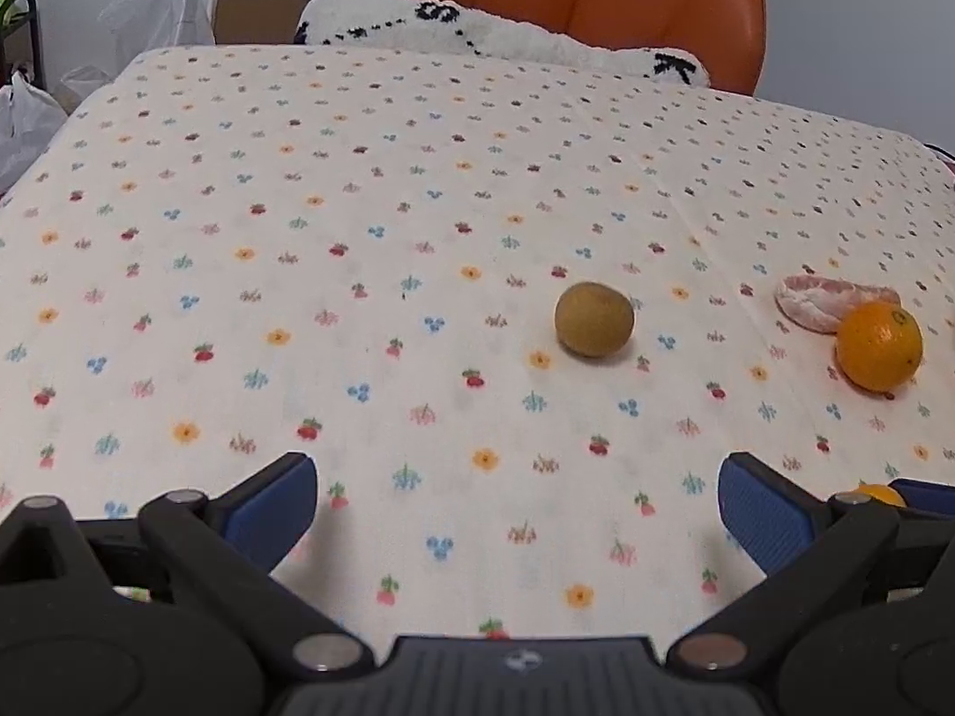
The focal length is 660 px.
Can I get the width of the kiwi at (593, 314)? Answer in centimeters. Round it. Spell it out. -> Three centimetres.
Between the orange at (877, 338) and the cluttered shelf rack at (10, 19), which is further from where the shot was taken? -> The cluttered shelf rack.
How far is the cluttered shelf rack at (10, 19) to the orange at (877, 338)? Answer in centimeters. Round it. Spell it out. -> One hundred eighty centimetres.
